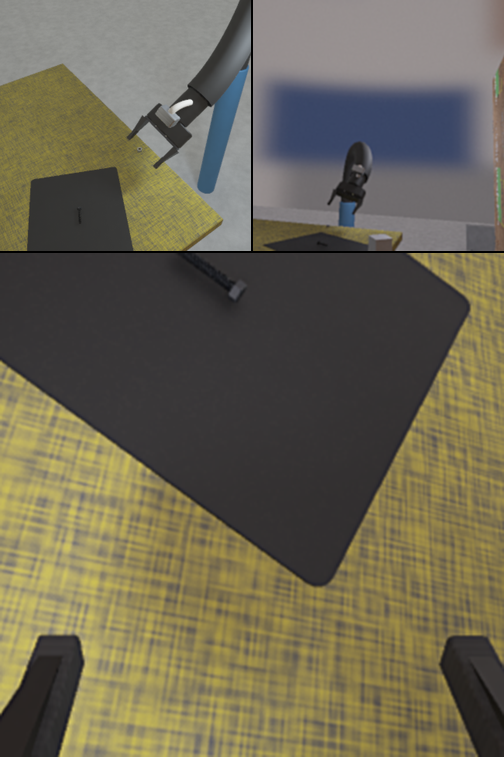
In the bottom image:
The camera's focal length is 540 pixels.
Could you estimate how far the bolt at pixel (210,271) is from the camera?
Approx. 26.5 cm
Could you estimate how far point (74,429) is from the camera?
Approx. 21.8 cm
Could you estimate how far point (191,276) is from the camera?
Approx. 26.7 cm
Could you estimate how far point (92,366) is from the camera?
Approx. 23.0 cm
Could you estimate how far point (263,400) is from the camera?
Approx. 25.5 cm
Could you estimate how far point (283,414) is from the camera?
Approx. 25.6 cm
